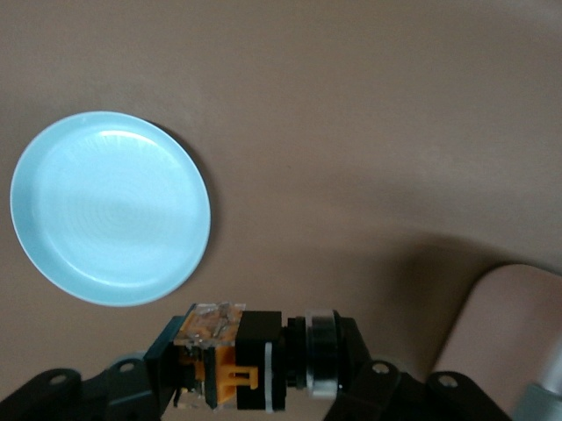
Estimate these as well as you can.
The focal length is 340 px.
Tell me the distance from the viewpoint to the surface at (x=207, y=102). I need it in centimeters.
Around 31.7 centimeters.
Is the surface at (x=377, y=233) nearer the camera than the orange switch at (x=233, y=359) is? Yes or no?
no
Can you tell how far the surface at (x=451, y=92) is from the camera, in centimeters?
That's 32.2 centimeters.
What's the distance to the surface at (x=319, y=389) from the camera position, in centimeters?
It's about 12.9 centimeters away.
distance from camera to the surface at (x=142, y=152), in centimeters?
Approximately 31.7 centimeters.
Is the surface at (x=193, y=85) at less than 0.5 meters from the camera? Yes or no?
yes
